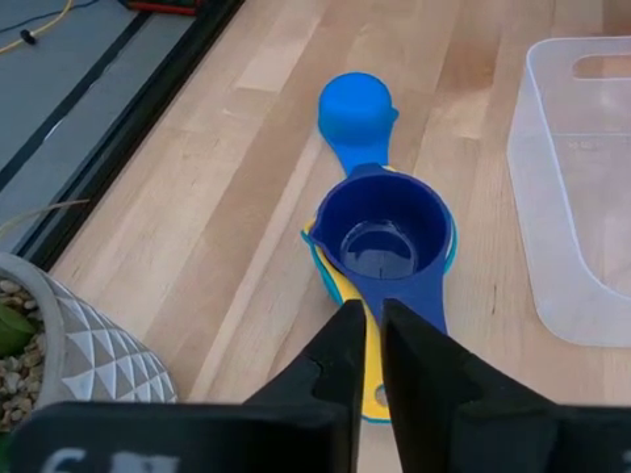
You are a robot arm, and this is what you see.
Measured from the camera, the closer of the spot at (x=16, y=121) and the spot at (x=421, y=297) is the spot at (x=421, y=297).
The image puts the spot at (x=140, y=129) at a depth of 15 inches.
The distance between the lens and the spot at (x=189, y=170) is 14 inches.
